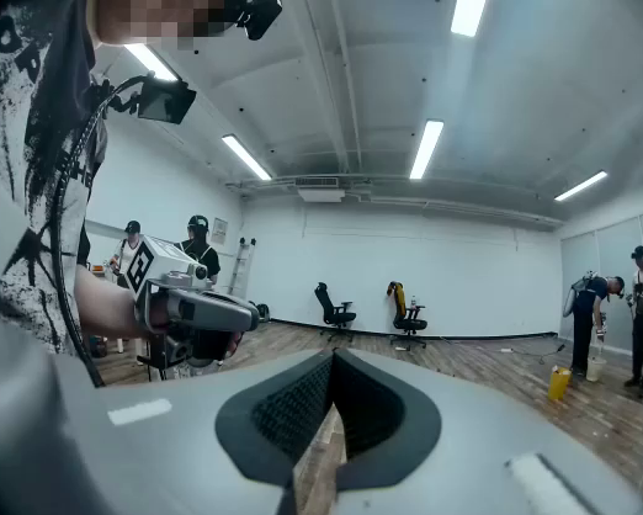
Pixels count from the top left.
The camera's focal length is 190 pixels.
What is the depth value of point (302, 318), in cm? Roughly 424.2 cm
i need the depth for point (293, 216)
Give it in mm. Roughly 4578 mm
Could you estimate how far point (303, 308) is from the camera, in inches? Roughly 167.7 in
